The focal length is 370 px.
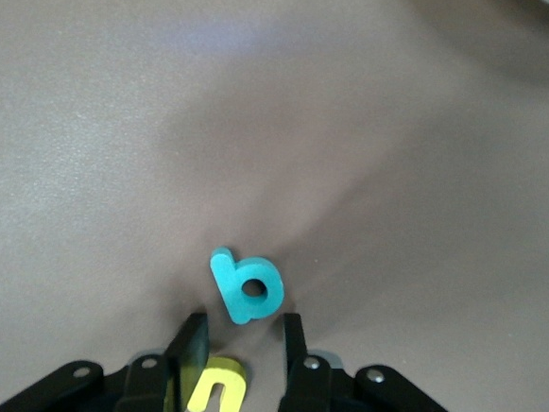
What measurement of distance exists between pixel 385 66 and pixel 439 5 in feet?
0.095

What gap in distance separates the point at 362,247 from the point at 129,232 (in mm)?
95

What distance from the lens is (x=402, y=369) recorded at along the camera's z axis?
16.8 cm

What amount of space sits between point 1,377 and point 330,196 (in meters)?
0.160

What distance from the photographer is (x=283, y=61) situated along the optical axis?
135 millimetres

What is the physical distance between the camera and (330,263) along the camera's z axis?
0.154 meters

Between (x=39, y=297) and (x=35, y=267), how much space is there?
13 millimetres

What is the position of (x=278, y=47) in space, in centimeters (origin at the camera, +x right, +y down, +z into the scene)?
(0.1, -5.9, 13.4)

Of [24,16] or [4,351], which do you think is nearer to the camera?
[24,16]

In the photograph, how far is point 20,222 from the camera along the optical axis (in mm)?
141

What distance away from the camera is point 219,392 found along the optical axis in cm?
16.4

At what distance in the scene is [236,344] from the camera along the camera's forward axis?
159 millimetres

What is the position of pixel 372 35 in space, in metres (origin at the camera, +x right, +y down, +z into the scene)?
(0.037, -0.064, 0.135)

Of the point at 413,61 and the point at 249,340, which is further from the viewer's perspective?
the point at 249,340

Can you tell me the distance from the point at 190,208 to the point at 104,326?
6.4 cm

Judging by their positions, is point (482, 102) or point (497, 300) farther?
point (497, 300)

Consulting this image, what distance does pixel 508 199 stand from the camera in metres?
0.154

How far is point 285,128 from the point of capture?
5.54 inches

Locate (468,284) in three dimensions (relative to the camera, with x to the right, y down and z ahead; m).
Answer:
(0.085, 0.035, 0.161)

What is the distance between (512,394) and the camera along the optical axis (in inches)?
6.93

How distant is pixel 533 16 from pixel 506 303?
0.119 meters
